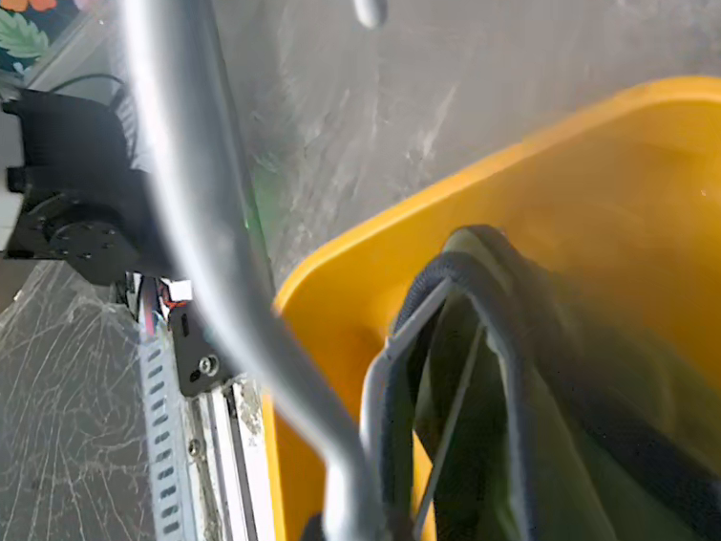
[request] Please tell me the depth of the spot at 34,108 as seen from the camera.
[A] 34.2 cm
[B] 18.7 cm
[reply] A
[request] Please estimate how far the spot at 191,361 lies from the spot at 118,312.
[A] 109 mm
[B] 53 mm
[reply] A
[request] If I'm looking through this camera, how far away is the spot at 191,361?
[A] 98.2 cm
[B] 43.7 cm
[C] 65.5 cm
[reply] B
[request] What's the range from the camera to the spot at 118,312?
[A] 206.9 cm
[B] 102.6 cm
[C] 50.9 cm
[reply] C
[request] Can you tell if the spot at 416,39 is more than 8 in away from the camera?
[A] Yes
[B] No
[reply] A
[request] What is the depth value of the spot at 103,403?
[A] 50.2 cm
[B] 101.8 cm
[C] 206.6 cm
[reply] A
